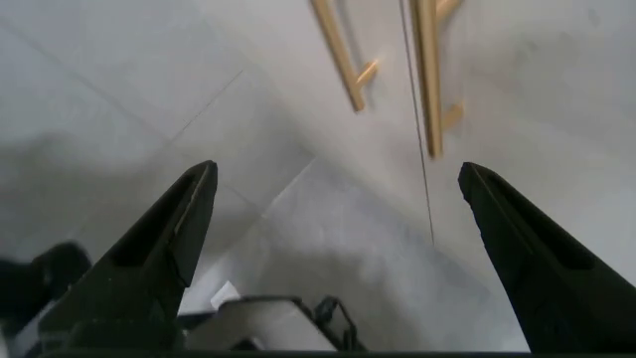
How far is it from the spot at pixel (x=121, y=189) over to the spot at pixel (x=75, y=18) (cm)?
30.0
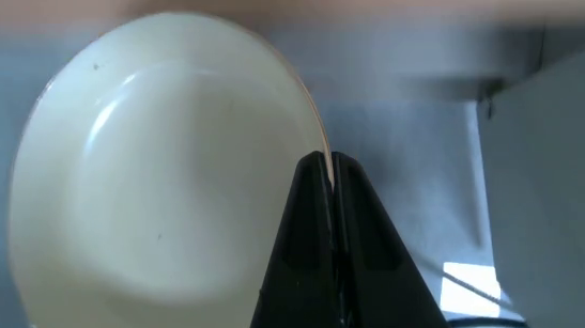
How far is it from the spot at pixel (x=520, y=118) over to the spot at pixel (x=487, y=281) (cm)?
56.4
